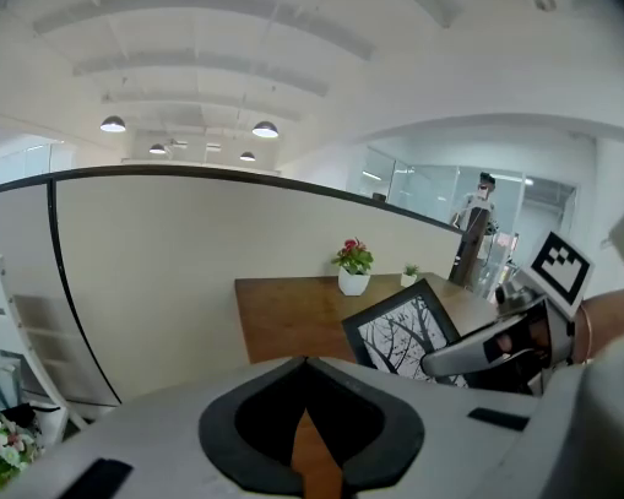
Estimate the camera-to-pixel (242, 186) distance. Approx. 0.42 metres
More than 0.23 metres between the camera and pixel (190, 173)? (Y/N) Y
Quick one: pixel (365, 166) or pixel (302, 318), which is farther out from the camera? Pixel (365, 166)
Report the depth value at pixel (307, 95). Approx. 3.29 metres
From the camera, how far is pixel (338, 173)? Approx. 3.46 metres
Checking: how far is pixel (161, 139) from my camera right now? Approx. 3.90 metres
